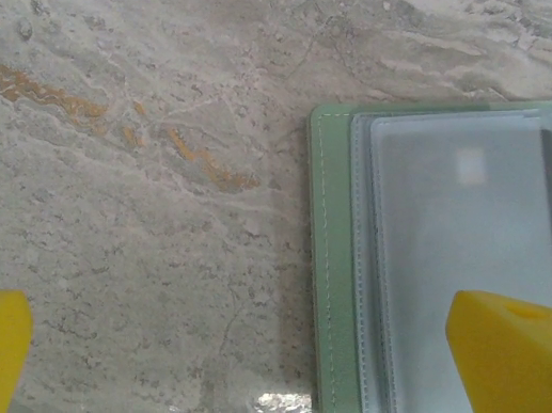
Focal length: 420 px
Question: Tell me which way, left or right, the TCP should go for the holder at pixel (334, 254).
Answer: Right for the holder at pixel (334, 254).

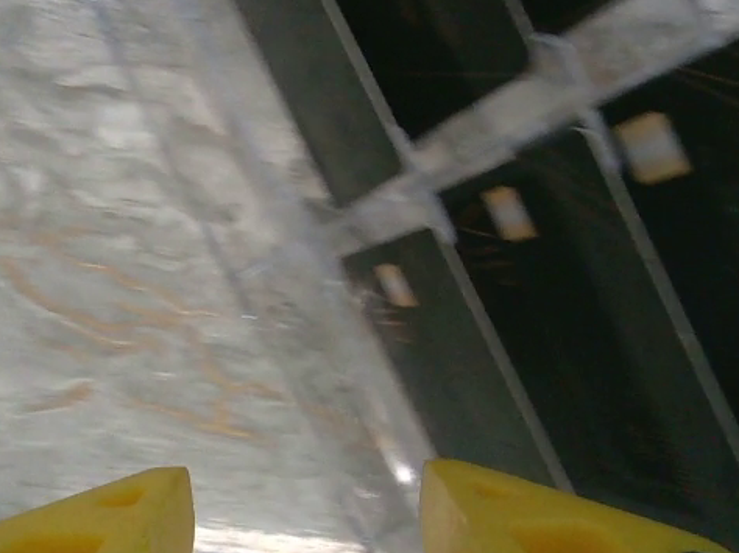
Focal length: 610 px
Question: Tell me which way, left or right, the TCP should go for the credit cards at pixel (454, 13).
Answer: Right for the credit cards at pixel (454, 13).

